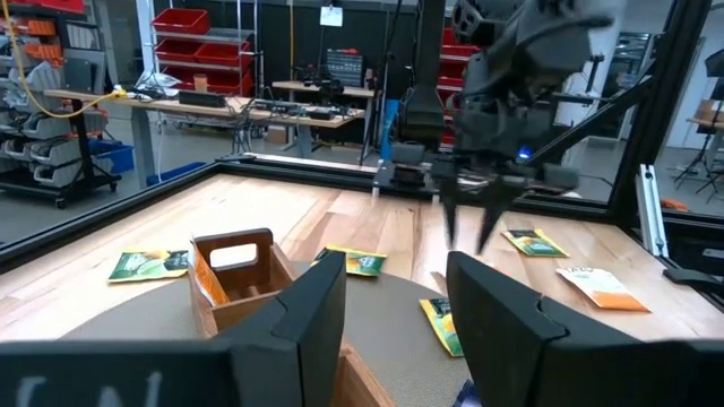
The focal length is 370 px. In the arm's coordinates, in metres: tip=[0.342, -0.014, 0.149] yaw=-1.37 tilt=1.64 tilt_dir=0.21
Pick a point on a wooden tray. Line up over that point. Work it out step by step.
Wooden tray: pixel (252, 280)
Going straight down, the gripper lands: below the picture
Error right in the picture ≈ -0.100 m
Error up in the picture ≈ 0.206 m
Picture right, in the arm's axes = (cos(yaw), sin(yaw)) = (cos(-1.37), sin(-1.37)) = (0.199, -0.980)
Picture up, in the arm's axes = (-sin(yaw), cos(yaw)) = (0.980, 0.199)
Move = error right × picture right + error up × picture up = -0.100 × (0.199, -0.980) + 0.206 × (0.980, 0.199) = (0.182, 0.139) m
Goal = tip + move = (0.342, -0.014) + (0.182, 0.139) = (0.524, 0.125) m
Distance to move = √(0.182² + 0.139²) = 0.229 m
Lined up before the move (within 0.02 m)? 0.229 ≥ 0.02, so no
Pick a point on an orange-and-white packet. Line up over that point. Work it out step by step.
Orange-and-white packet: pixel (600, 284)
Going straight down, the gripper lands: below the picture
Error right in the picture ≈ 0.277 m
Error up in the picture ≈ 0.277 m
Picture right, in the arm's axes = (cos(yaw), sin(yaw)) = (cos(-1.37), sin(-1.37)) = (0.199, -0.980)
Picture up, in the arm's axes = (-sin(yaw), cos(yaw)) = (0.980, 0.199)
Move = error right × picture right + error up × picture up = 0.277 × (0.199, -0.980) + 0.277 × (0.980, 0.199) = (0.327, -0.216) m
Goal = tip + move = (0.342, -0.014) + (0.327, -0.216) = (0.669, -0.230) m
Distance to move = √(0.327² + (-0.216)²) = 0.392 m
Lined up before the move (within 0.02 m)? 0.392 ≥ 0.02, so no
